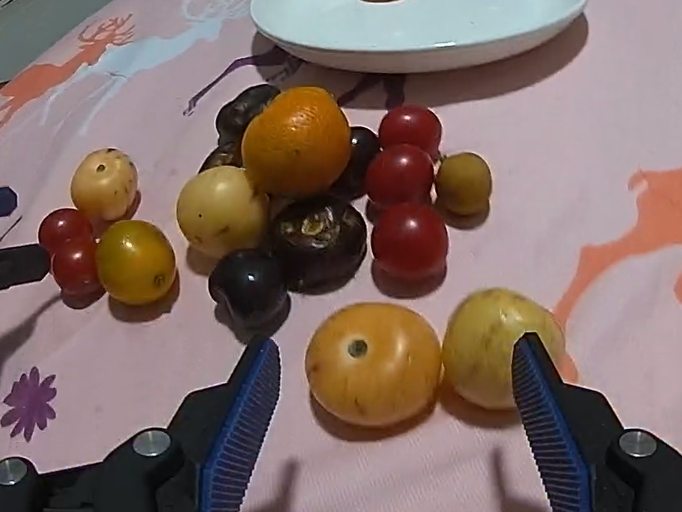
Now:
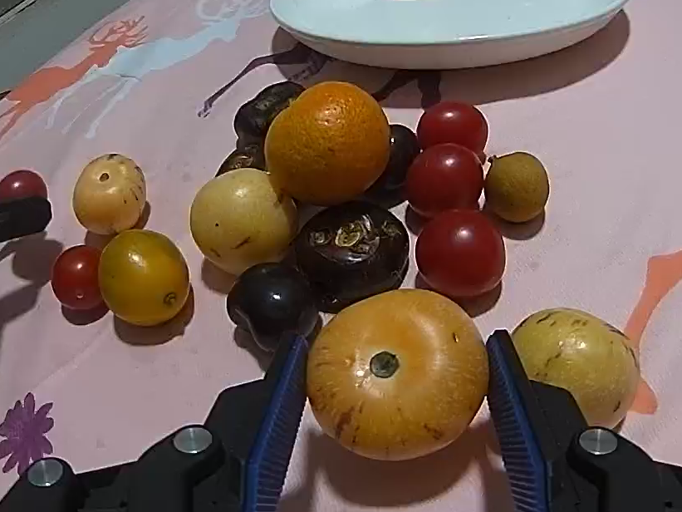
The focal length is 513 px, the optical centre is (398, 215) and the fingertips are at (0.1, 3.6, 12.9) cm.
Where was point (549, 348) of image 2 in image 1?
[491, 319]
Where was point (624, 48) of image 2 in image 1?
[581, 51]
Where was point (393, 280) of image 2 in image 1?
[352, 264]
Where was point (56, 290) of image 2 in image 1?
[56, 278]
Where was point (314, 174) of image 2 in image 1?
[283, 172]
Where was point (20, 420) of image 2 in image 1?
[26, 390]
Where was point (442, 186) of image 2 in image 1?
[396, 183]
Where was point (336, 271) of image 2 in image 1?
[303, 256]
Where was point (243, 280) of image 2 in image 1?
[223, 263]
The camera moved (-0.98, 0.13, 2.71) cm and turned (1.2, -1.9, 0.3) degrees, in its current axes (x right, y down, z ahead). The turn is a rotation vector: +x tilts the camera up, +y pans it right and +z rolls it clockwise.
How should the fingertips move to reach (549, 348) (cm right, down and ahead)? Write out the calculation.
In image 1: (491, 319)
Lens distortion: too large to triangulate
Depth ≈ 12.0 cm
Right of the camera ≈ 3.7 cm
Down from the camera ≈ 3.3 cm
Offset = (right, down, depth) - fingertips = (3.7, 3.3, 12.0) - (0.1, 3.6, 12.9) = (3.6, -0.3, -0.9) cm
Would the fingertips close on that exact spot? maybe
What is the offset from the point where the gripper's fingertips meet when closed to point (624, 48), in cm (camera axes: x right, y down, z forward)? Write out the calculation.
In image 1: (581, 51)
Lens distortion: too large to triangulate
Depth ≈ 29.0 cm
Right of the camera ≈ 14.3 cm
Down from the camera ≈ -10.6 cm
Offset = (right, down, depth) - fingertips = (14.3, -10.6, 29.0) - (0.1, 3.6, 12.9) = (14.2, -14.2, 16.1) cm
Would the fingertips close on that exact spot? no
